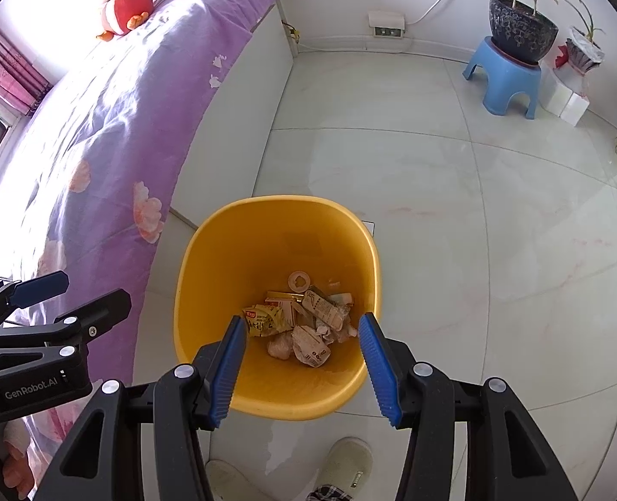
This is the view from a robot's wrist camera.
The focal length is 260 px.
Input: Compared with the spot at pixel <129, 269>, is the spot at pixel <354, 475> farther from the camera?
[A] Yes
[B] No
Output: A
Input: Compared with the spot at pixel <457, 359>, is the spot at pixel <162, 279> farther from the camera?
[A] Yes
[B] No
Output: B
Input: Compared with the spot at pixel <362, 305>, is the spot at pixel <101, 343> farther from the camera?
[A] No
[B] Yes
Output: A
